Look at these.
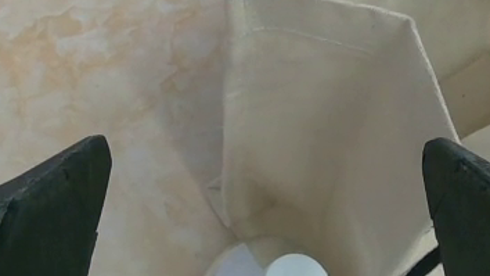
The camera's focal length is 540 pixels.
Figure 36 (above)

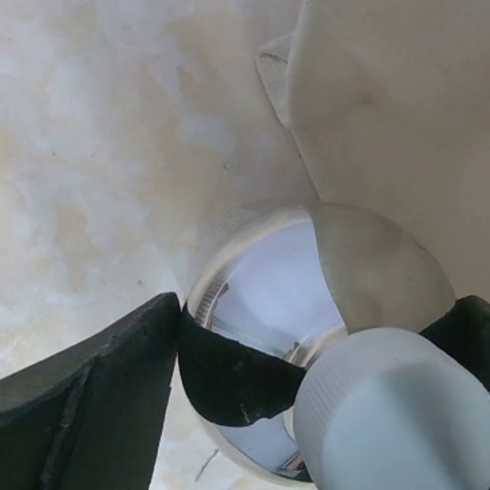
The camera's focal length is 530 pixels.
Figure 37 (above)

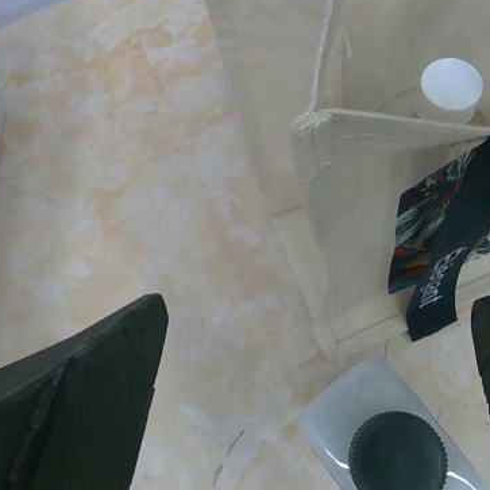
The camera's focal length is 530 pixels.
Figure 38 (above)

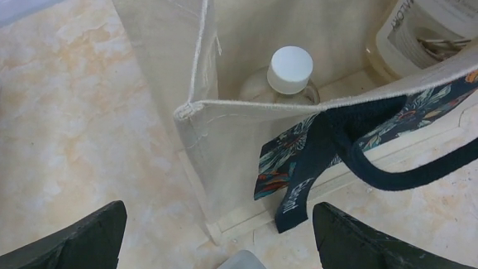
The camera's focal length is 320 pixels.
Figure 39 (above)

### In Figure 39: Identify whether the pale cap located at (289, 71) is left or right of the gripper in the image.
Right.

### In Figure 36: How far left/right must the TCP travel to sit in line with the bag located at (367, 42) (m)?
Right 0.041 m.

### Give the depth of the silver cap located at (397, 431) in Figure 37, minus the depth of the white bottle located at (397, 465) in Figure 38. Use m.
-0.106 m.

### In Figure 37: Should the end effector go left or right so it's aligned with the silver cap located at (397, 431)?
Right.

